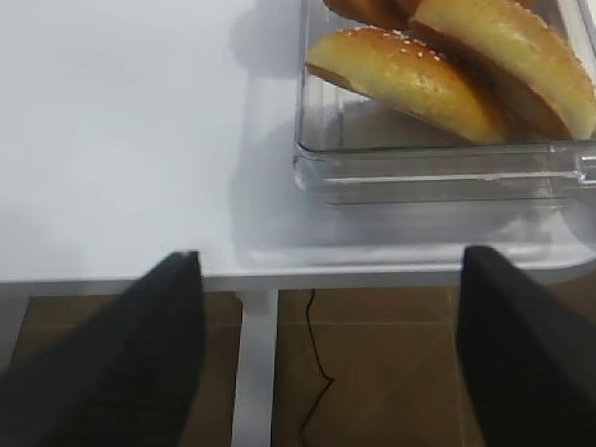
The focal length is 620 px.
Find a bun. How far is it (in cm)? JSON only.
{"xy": [387, 67], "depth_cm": 24.1}
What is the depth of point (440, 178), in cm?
25.5
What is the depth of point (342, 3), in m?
0.32
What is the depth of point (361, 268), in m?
0.28
